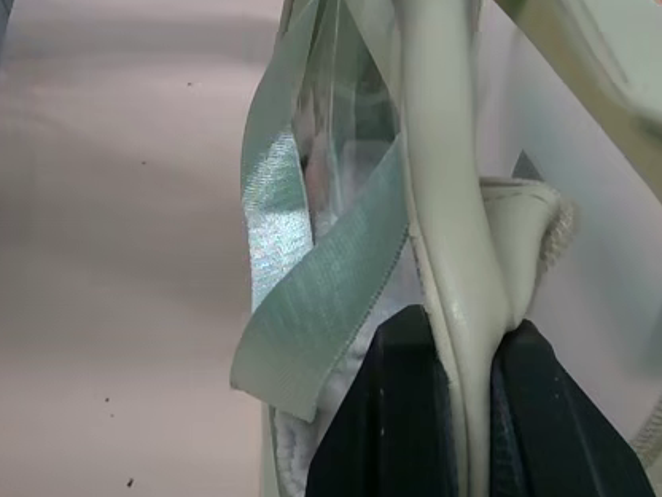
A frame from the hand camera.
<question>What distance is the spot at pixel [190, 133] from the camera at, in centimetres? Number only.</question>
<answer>36.2</answer>
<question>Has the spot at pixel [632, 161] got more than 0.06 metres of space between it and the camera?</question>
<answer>yes</answer>
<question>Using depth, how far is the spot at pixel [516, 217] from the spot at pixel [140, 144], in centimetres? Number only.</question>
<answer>29.0</answer>
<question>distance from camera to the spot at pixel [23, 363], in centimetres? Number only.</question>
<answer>23.7</answer>
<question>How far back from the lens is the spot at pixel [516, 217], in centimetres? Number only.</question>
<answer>9.2</answer>
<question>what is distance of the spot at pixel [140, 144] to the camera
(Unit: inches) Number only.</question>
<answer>13.7</answer>
